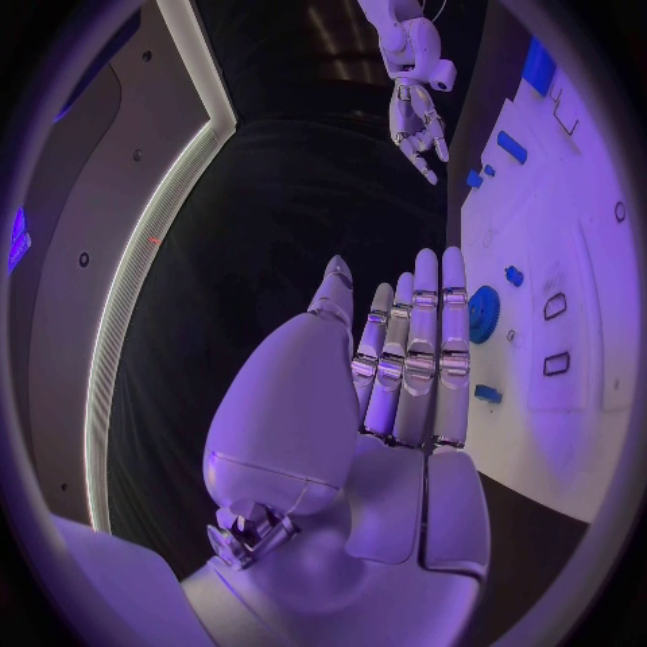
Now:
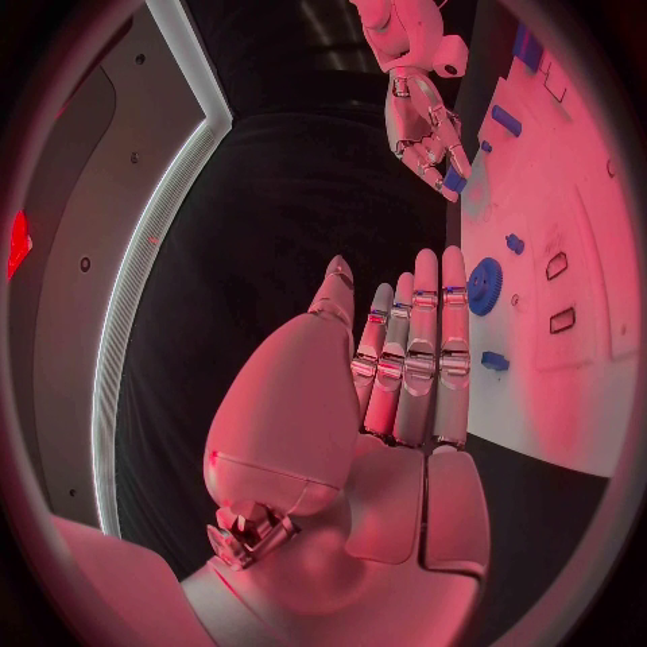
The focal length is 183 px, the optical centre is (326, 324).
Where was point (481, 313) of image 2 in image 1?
[478, 341]
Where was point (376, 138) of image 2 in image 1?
[379, 148]
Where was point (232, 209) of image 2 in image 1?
[232, 213]
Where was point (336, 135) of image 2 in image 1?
[339, 144]
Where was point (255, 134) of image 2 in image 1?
[258, 137]
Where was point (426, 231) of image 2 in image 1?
[426, 246]
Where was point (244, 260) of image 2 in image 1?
[242, 266]
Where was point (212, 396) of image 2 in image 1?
[206, 400]
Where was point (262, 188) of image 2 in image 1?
[263, 193]
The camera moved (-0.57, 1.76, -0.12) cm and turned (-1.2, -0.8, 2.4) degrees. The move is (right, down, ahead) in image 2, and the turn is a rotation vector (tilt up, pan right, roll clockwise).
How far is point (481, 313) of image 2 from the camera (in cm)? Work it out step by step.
Same point in image 1: (478, 341)
Lens distortion: too large to triangulate
Estimated depth: about 19.2 cm
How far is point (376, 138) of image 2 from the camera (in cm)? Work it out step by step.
Same point in image 1: (379, 148)
Lens distortion: too large to triangulate
Estimated depth: about 71.7 cm
